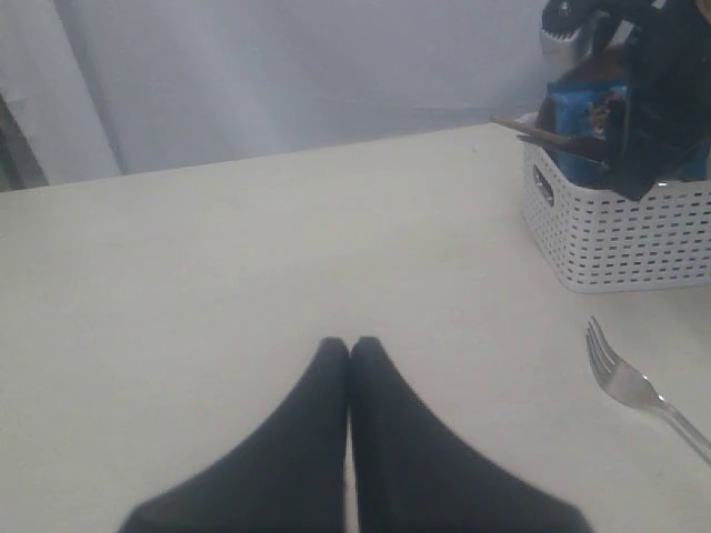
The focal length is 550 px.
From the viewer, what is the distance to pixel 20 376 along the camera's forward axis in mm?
390

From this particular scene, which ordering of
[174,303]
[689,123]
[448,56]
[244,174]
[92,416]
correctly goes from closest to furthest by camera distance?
[689,123] → [92,416] → [174,303] → [244,174] → [448,56]

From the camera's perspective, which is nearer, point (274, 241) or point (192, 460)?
point (192, 460)

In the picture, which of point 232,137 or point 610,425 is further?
point 232,137

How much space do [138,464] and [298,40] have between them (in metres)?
0.543

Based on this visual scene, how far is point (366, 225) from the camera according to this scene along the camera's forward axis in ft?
1.689

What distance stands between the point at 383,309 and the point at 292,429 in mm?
338

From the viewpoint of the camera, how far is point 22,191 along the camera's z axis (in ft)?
2.135

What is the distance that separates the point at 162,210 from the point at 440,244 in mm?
297

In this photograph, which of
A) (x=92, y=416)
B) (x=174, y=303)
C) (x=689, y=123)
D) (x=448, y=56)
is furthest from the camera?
(x=448, y=56)

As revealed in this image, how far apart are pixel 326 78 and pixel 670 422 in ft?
1.886

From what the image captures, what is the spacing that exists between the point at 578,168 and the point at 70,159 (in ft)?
2.008

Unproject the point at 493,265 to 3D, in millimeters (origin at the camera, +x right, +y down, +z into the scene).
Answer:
(114, 20, 445)

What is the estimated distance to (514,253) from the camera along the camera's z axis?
1.497ft

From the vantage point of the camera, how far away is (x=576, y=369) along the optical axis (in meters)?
0.348

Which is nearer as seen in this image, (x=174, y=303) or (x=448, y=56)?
(x=174, y=303)

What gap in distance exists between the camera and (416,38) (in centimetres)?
74.2

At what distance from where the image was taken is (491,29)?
76.4cm

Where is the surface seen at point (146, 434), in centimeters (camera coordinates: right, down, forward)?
(-12.7, 11.8, 33.8)

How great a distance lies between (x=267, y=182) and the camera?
61.3cm

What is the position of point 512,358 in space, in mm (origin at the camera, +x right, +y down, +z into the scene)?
(105, 77, 361)

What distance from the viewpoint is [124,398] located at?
1.198 ft

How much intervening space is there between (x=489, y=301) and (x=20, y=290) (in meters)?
0.397
